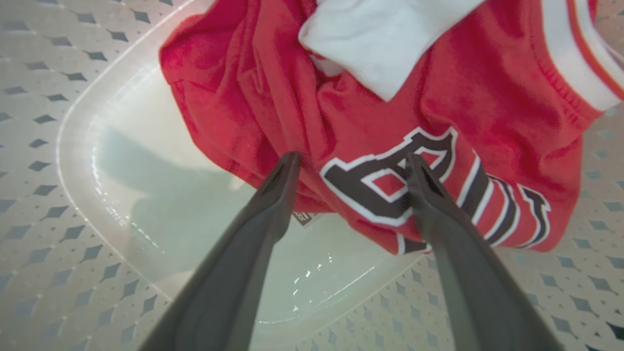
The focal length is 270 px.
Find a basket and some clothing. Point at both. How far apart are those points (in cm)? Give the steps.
Basket: at (51, 79), depth ~ 9.0 cm
Clothing: at (252, 85), depth ~ 11.1 cm
Gap in the image plane ~ 6.7 cm
Depth gap = 11.1 - 9.0 = 2.1 cm
Total distance = sqrt(gap in the image plane**2 + depth gap**2) = sqrt(6.7**2 + 2.1**2) = 7.0 cm
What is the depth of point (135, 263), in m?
0.13
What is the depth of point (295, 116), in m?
0.10
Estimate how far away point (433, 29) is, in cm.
10.1
